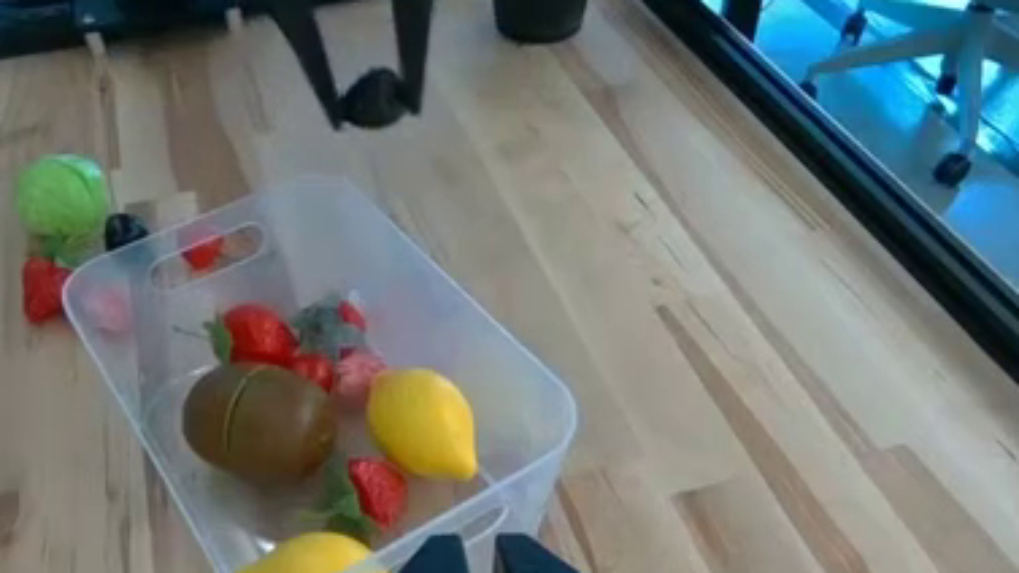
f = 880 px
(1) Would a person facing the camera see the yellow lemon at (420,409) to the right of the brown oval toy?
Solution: no
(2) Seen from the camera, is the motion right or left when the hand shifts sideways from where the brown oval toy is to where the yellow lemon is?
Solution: right
